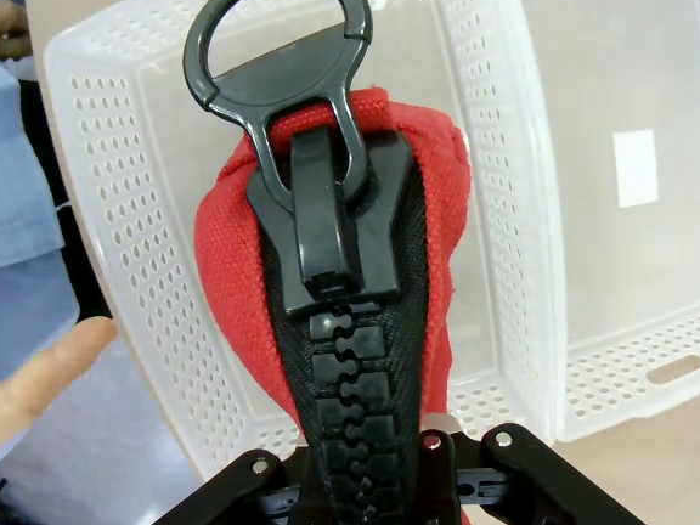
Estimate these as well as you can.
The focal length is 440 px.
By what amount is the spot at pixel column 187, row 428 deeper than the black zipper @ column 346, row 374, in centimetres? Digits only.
16

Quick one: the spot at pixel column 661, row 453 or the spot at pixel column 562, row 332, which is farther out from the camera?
spot at pixel column 661, row 453

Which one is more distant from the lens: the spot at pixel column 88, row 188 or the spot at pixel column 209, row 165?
spot at pixel column 209, row 165

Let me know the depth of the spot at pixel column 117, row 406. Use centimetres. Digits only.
143

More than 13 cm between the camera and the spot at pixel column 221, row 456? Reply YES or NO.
YES

